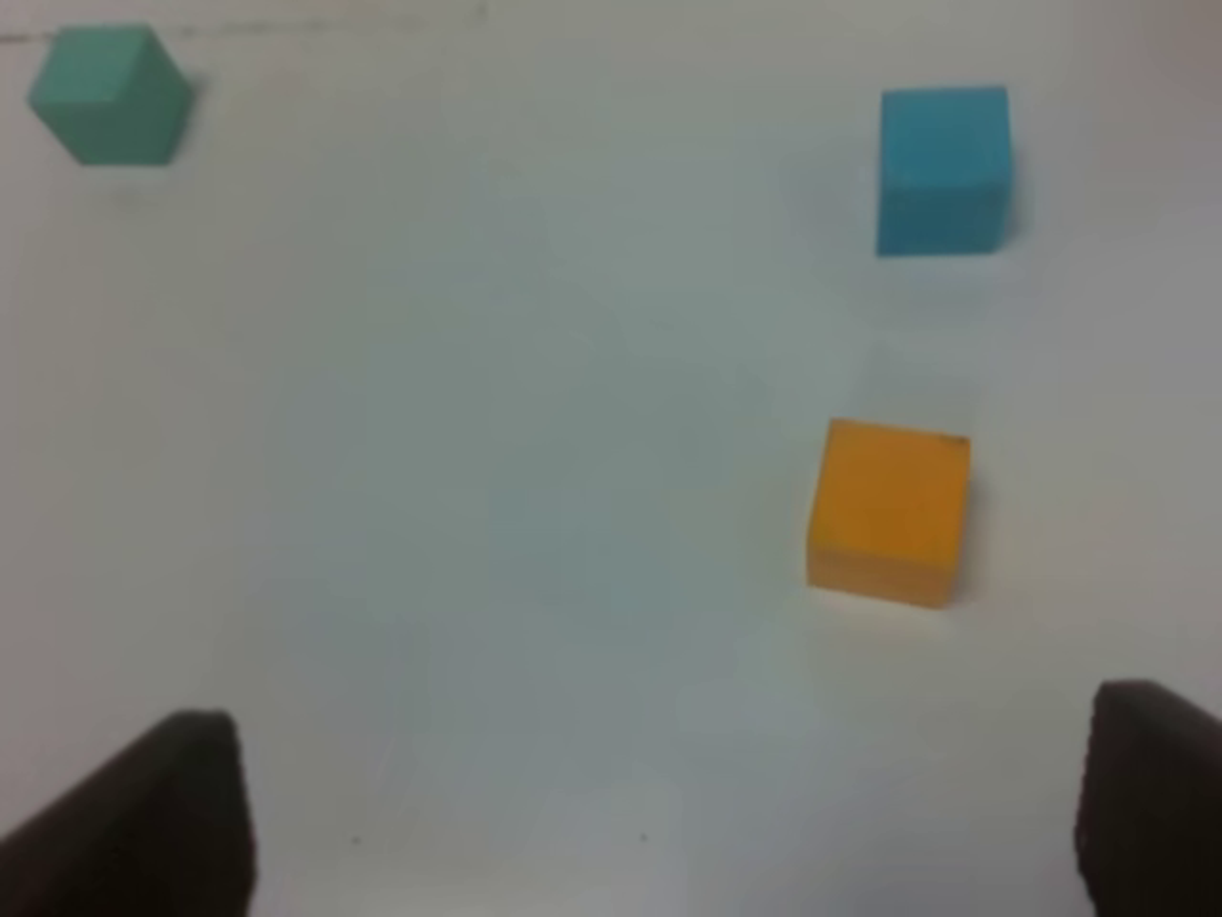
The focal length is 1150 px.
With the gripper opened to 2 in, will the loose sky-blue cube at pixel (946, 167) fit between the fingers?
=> yep
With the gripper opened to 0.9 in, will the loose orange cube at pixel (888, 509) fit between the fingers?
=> nope
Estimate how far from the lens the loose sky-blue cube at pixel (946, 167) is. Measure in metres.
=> 0.366 m
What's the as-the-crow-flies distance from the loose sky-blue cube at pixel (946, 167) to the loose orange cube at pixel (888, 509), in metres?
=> 0.118 m
